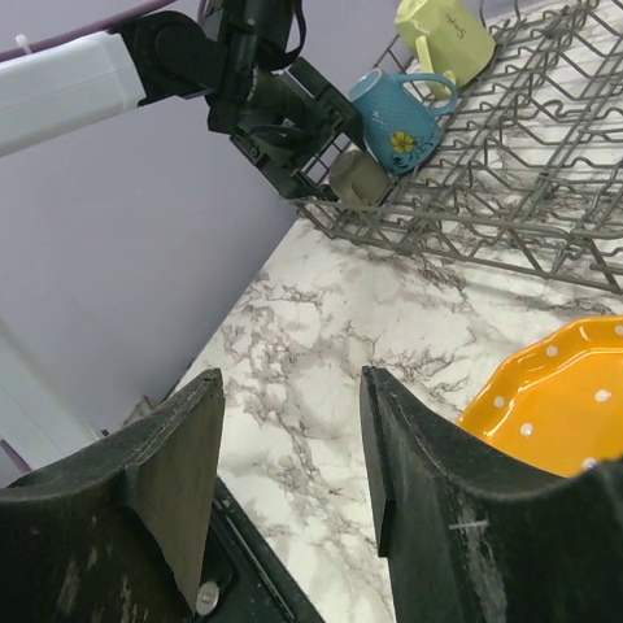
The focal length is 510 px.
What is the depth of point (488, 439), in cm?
32.7
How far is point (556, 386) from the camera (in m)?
0.31
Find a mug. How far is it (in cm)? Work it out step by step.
Location: (404, 133)
Opposite edges: (372, 71), (436, 146)
Span in pixels = sqrt((436 - 372)**2 + (146 - 71)**2) = 99 px
Real span ~ 11.4 cm
Distance from the camera = focal length * real span / span in pixels = 510 * 11.4 / 99 = 58.7 cm
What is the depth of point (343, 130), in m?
0.53
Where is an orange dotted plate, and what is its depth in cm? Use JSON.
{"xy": [614, 386], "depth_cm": 28.9}
